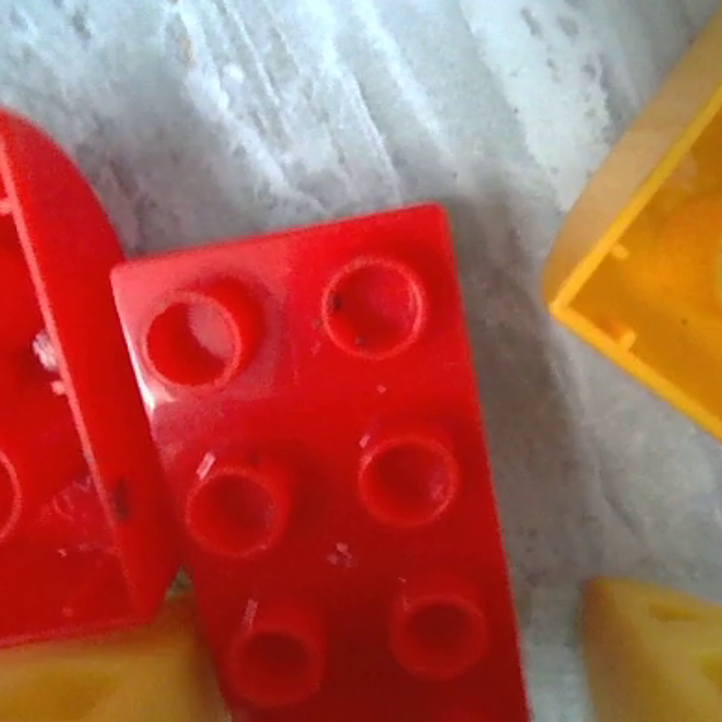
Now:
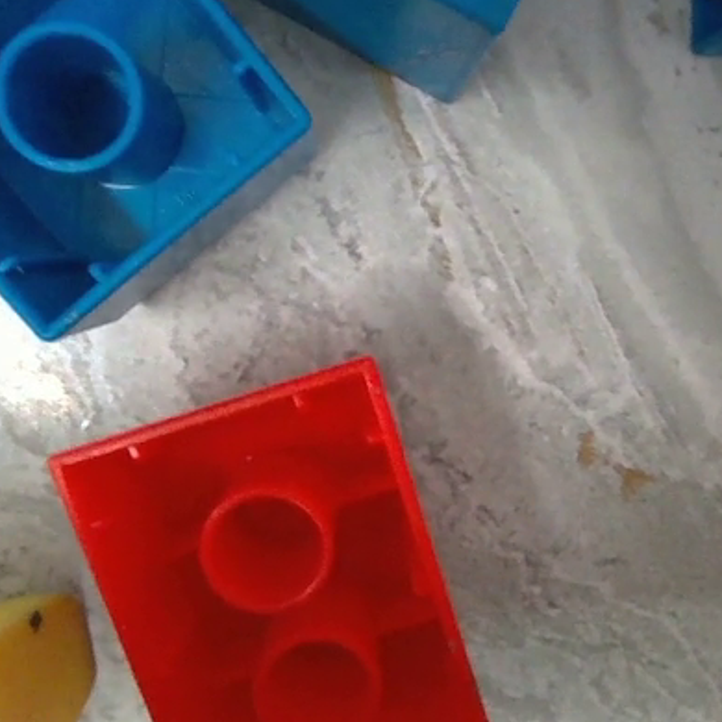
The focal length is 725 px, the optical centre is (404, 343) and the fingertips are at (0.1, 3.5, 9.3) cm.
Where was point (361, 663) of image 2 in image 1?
[8, 464]
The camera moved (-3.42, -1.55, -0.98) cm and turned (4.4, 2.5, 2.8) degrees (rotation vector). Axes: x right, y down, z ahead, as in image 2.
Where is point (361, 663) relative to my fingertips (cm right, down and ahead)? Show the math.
Same point in image 1: (8, 464)
Lens distortion: small
Corrected for the turn = (8, 464) rotated by (-4.4, -2.5, -2.8) degrees = (-33, 547)
Shift in x = -33 - 361 = -394 px
Pixels from centre = -33 - 404 = -437 px
Depth = (focal length * move right - pixels from centre * move ahead) / shift = (725 * (-3.42) - (-437) * (-0.98)) / (-394) = (-2479.5 - 428.26) / (-394) = -2907.76 / (-394) = 7.4 cm
Right of the camera = (x - centre x) * depth / focal length = (361 - 404) * 7.4 / 725 = -0.4 cm
Down from the camera = (y - centre y) * depth / focal length = (663 - 343) * 7.4 / 725 = 3.3 cm
From the fingertips = (right, down, depth) - fingertips = (-0.4, 3.3, 7.4) - (0.1, 3.5, 9.3) = (-0.5, -0.2, -1.9) cm
Is that point where the fingertips would close? maybe
